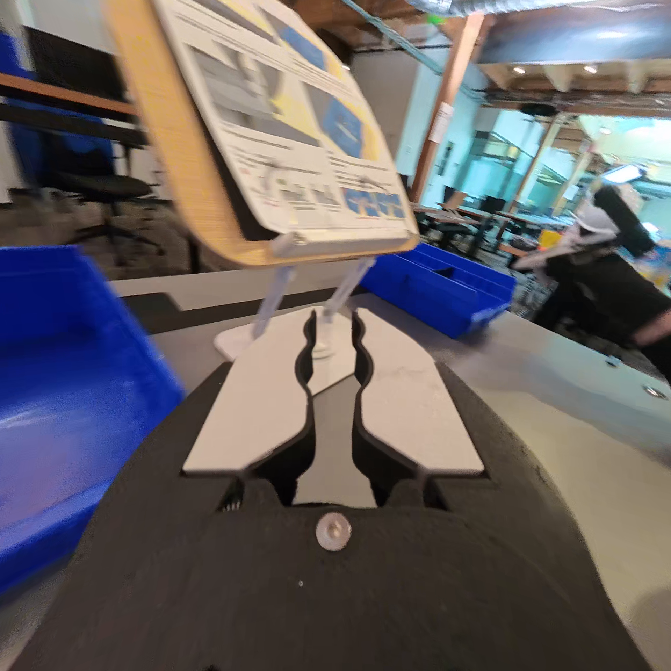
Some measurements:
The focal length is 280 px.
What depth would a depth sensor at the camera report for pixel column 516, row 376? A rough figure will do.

Roughly 47 cm.

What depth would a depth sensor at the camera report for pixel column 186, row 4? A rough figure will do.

Roughly 25 cm.

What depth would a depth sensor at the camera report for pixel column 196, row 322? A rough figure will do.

Roughly 41 cm.

